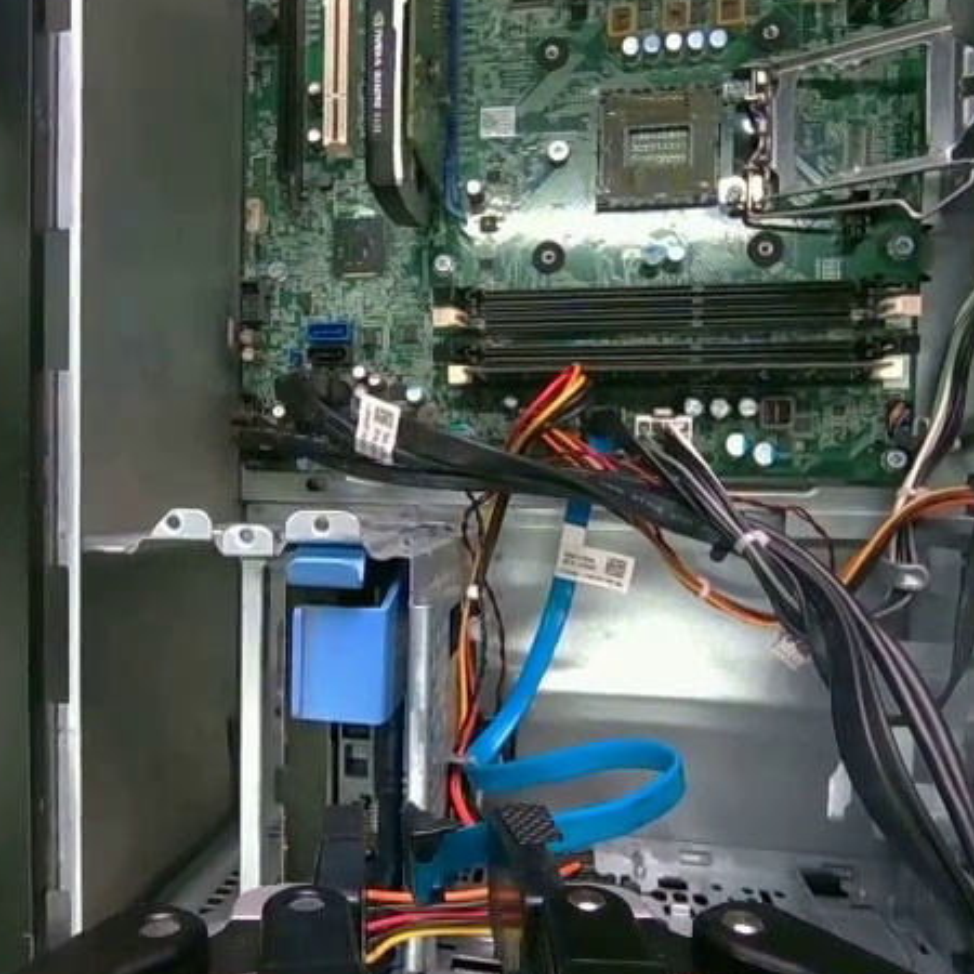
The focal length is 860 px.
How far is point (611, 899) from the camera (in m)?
0.11
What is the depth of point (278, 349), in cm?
34.1
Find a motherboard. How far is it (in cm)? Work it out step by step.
Location: (494, 169)
Edge pixels: (245, 234), (923, 234)
Size in the image = 923 − 245 = 678 px
Physical size ≈ 24.3 cm
Distance from the camera = focal length × physical size ÷ size in the image = 860 × 24.3 ÷ 678 = 30.8 cm
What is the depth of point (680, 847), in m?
0.33
